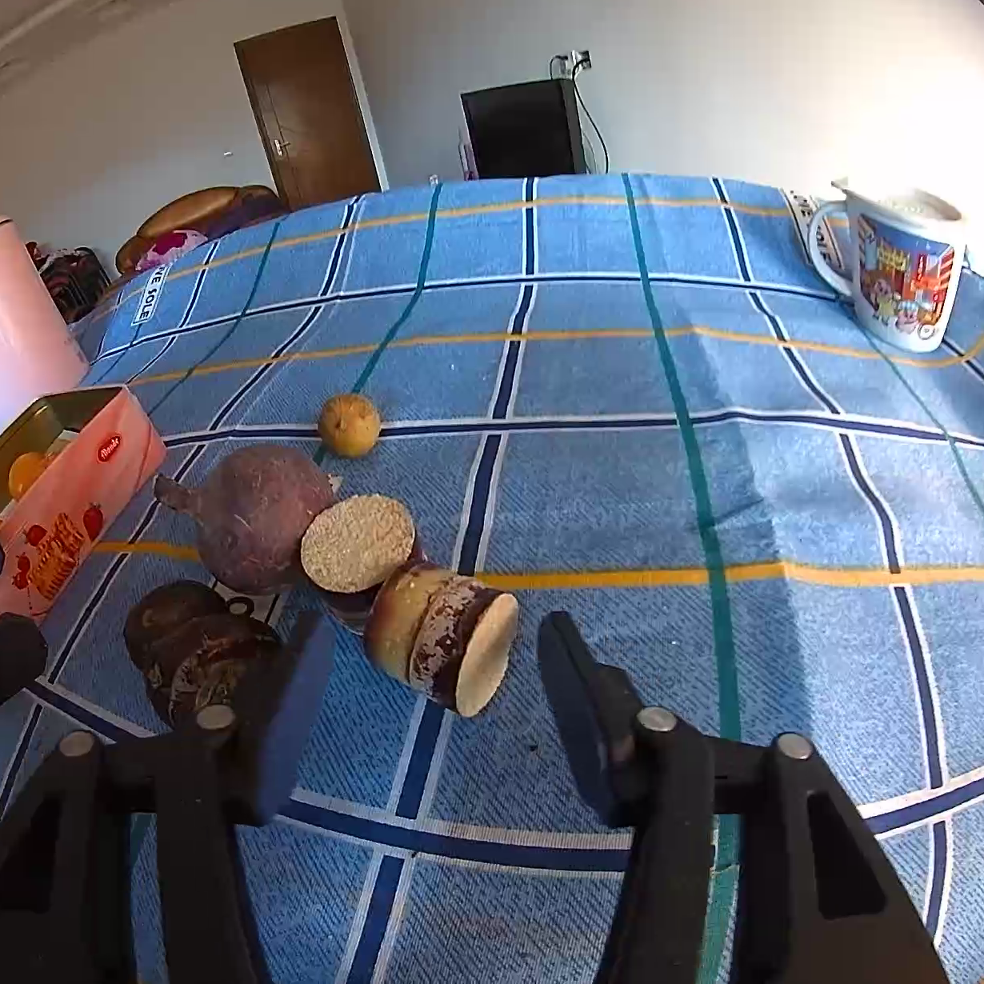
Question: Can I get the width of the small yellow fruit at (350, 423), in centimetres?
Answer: 2.7 centimetres

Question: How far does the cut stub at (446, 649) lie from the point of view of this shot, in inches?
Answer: 4.1 inches

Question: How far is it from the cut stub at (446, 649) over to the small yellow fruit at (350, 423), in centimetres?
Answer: 11.7 centimetres

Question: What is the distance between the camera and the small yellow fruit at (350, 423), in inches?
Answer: 7.8 inches

